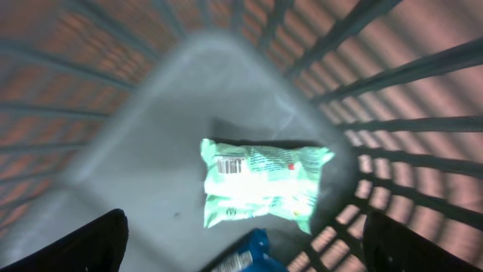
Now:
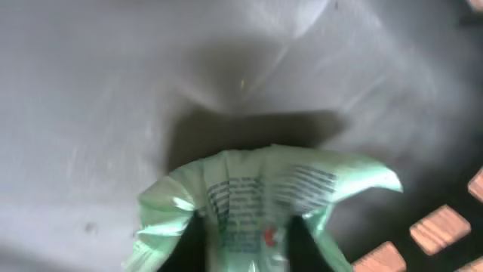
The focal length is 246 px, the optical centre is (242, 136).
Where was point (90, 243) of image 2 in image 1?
[172, 228]
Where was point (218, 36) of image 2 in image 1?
[252, 128]
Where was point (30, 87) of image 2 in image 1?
[177, 142]
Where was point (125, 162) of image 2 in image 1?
[205, 178]
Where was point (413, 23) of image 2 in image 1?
[321, 128]
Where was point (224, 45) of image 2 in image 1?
[254, 131]
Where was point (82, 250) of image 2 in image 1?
[166, 232]
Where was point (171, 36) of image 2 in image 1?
[236, 127]
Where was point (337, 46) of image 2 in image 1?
[296, 134]
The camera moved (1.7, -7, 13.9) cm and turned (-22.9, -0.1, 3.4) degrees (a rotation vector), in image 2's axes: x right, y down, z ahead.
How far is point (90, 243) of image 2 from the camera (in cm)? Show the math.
Same point in image 1: (172, 228)
Lens distortion: small
Without the rotation = (172, 228) rotated by (22.9, 0.1, -3.4) degrees = (179, 129)
Parallax in y = 129 - 243 = -114 px
Pixels from centre = 129 - 136 = -7 px
Depth = (focal length × move down - pixels from centre × move ahead) / parallax = (246 × (-7) - (-7) × 13.9) / (-114) = (-1722 - (-97.3)) / (-114) = -1624.7 / (-114) = 14.3 cm
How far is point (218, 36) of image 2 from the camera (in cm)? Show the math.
Same point in image 1: (252, 128)
Lens distortion: small
Without the rotation = (252, 128) rotated by (22.9, 0.1, -3.4) degrees = (250, 22)
Parallax in x = 250 - 218 = 32 px
Pixels from centre = 250 - 242 = 8 px
Depth = (focal length × move right - pixels from centre × move ahead) / parallax = (246 × 1.7 - 8 × 13.9) / 32 = (418.2 - 111.2) / 32 = 307 / 32 = 9.6 cm
